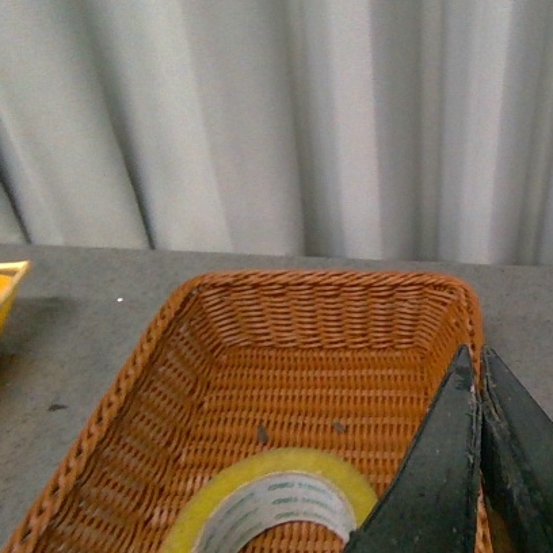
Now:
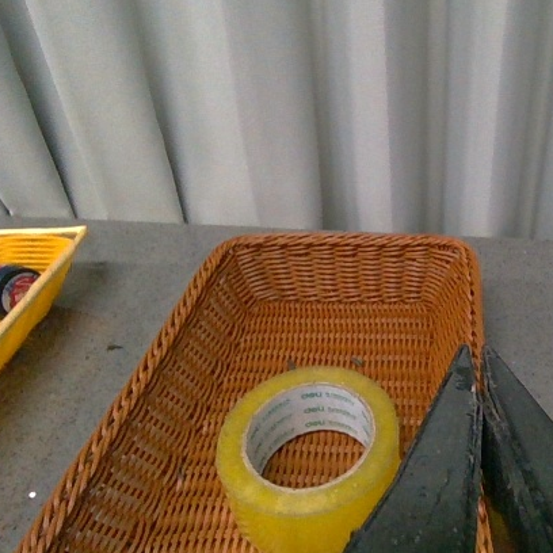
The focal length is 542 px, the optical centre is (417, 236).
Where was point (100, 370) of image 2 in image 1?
[38, 437]
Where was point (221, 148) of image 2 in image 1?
[188, 167]
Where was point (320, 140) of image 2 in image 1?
[300, 157]
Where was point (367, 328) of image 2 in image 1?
[352, 382]
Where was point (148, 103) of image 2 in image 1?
[104, 117]
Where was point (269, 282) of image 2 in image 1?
[239, 326]
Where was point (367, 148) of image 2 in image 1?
[353, 167]
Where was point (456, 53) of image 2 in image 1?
[452, 60]
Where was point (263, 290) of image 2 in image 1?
[233, 336]
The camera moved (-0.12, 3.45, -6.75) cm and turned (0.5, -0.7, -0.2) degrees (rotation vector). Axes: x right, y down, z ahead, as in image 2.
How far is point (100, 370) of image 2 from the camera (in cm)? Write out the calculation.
In image 1: (38, 437)
Lens distortion: small
Corrected for the turn = (38, 437) rotated by (-0.5, 0.7, 0.2) degrees = (46, 439)
Parallax in y = 439 - 370 = 69 px
Pixels from centre = 439 - 236 = 203 px
Depth = (focal length * move down - pixels from centre * move ahead) / parallax = (542 * 3.45 - 203 * (-6.75)) / 69 = (1869.9 - (-1370.25)) / 69 = 3240.15 / 69 = 47.0 cm
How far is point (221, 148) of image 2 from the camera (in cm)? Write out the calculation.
In image 1: (188, 167)
Lens distortion: small
Corrected for the turn = (188, 167) rotated by (-0.5, 0.7, 0.2) degrees = (196, 171)
Parallax in x = 196 - 221 = -25 px
Pixels from centre = 196 - 417 = -221 px
Depth = (focal length * move right - pixels from centre * move ahead) / parallax = (542 * (-0.12) - (-221) * (-6.75)) / (-25) = (-65.04 - 1491.75) / (-25) = -1556.79 / (-25) = 62.3 cm
